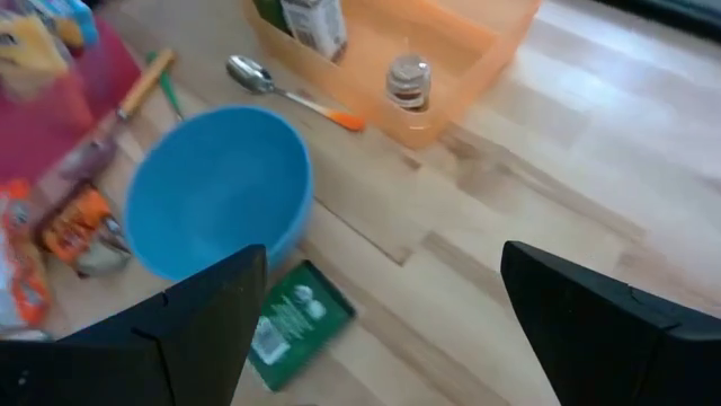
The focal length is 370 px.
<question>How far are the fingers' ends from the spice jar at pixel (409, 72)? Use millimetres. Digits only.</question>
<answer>242</answer>
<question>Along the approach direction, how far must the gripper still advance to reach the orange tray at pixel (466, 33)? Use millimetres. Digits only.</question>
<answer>342</answer>
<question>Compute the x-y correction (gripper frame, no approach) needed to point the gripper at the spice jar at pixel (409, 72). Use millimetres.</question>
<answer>32 right, then 47 up</answer>
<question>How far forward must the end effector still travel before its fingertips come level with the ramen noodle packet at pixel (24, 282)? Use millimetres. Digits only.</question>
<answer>173</answer>
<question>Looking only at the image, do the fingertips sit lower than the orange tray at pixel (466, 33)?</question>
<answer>yes</answer>
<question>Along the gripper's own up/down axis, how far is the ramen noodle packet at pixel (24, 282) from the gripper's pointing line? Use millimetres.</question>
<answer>121 down</answer>
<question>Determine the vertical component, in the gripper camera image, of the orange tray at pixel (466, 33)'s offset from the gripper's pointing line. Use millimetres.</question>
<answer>85 up</answer>
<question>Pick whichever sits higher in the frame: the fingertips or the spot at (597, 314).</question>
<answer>the fingertips</answer>
